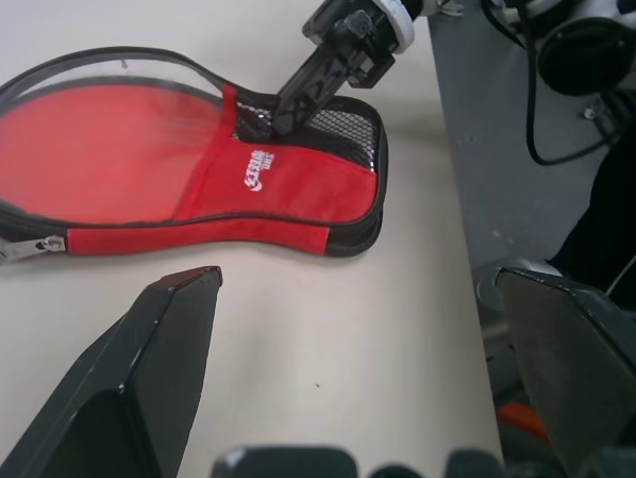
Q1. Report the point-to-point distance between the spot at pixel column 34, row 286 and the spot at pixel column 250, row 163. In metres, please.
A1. Roughly 0.133 m in a straight line.

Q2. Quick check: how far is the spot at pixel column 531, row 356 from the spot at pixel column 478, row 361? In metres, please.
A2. It comes to 0.130 m.

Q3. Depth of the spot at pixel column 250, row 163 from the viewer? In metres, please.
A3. 0.260 m from the camera.

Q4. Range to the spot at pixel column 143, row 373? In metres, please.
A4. That's 0.062 m.

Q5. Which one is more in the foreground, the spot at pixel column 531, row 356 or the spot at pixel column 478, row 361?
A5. I'd say the spot at pixel column 531, row 356.

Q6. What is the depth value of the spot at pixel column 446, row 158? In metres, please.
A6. The depth is 0.317 m.

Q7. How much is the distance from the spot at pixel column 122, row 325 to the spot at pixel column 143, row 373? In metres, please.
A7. About 0.010 m apart.

